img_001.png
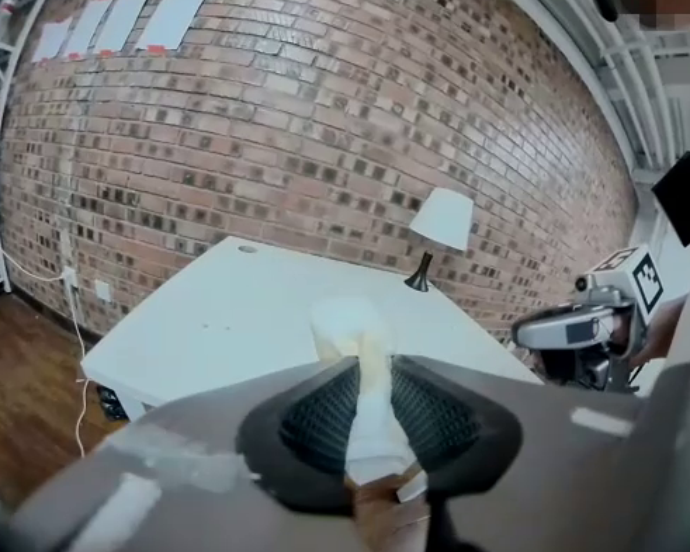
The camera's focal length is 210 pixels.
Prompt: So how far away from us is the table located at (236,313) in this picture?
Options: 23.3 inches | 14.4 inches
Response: 14.4 inches

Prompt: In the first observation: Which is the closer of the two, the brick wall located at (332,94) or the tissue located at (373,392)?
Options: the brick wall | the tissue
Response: the tissue

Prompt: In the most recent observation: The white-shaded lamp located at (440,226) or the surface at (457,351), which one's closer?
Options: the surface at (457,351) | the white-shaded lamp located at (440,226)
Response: the surface at (457,351)

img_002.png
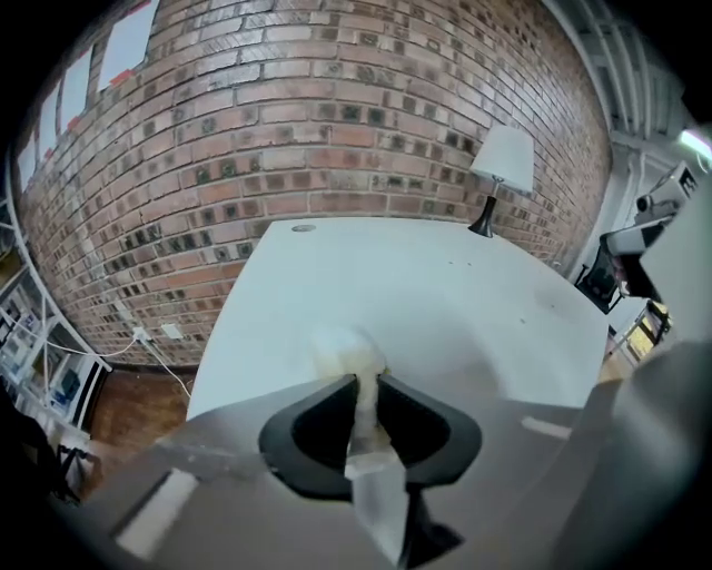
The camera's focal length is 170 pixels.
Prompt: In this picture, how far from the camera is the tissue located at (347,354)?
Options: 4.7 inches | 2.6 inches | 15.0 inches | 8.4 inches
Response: 4.7 inches

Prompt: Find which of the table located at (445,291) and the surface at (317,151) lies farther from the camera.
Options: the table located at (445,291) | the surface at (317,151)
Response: the surface at (317,151)

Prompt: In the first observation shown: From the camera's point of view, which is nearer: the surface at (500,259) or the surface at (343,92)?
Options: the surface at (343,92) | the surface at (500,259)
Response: the surface at (343,92)

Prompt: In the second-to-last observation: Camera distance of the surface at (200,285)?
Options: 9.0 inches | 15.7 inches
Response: 15.7 inches

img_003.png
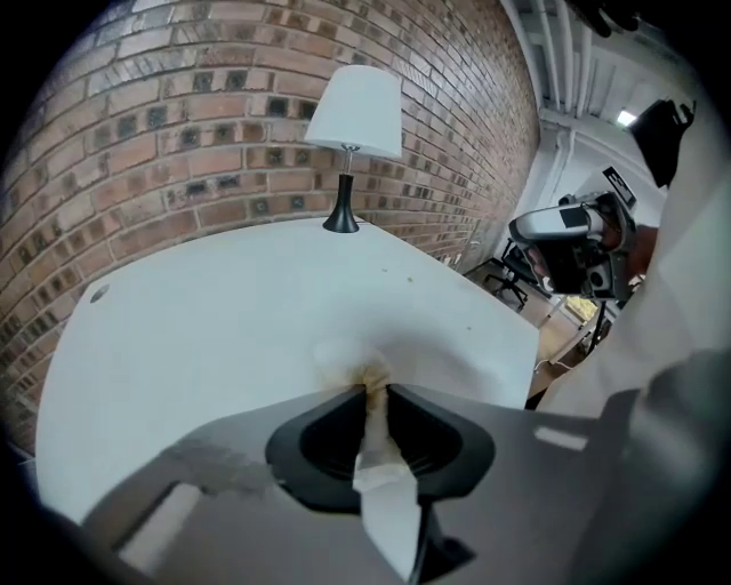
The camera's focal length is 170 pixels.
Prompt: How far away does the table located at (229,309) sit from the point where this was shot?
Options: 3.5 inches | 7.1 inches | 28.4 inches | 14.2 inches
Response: 7.1 inches

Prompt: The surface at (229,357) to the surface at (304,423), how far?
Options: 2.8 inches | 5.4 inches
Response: 5.4 inches

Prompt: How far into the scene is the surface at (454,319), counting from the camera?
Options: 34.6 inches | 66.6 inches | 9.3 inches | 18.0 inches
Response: 9.3 inches

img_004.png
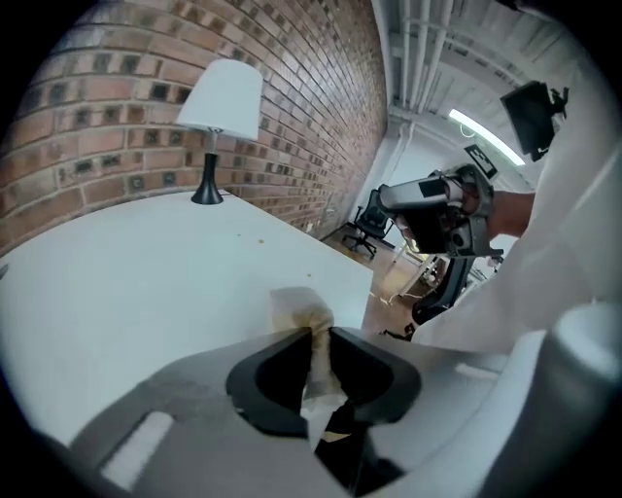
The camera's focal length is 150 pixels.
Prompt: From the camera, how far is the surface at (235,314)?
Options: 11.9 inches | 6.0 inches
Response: 6.0 inches

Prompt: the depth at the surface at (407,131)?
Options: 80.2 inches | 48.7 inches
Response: 80.2 inches

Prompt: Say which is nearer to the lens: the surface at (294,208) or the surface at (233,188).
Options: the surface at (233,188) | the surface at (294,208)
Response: the surface at (233,188)

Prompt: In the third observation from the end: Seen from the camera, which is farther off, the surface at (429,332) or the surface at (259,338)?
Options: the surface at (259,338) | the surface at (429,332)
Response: the surface at (429,332)

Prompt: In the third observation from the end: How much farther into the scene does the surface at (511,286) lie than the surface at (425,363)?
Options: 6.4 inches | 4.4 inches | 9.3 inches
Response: 4.4 inches

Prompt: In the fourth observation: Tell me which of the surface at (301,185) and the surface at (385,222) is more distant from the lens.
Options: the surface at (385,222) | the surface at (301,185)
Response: the surface at (385,222)

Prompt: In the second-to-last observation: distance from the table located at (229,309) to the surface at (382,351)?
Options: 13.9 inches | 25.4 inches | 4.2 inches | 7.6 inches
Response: 7.6 inches

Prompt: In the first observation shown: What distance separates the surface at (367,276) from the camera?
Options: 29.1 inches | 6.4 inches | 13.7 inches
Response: 29.1 inches

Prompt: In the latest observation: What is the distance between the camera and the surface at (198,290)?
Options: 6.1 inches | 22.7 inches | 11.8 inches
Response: 6.1 inches

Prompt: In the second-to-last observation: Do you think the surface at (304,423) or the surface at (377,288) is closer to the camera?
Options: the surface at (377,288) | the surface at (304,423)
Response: the surface at (304,423)

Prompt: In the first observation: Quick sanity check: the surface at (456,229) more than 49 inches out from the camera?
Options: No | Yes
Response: No

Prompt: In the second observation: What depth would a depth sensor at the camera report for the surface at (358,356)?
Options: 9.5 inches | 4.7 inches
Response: 4.7 inches

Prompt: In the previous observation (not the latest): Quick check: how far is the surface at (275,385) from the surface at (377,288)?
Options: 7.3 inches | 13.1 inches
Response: 7.3 inches

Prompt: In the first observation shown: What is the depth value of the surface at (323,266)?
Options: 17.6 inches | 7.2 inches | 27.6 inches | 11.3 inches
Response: 27.6 inches

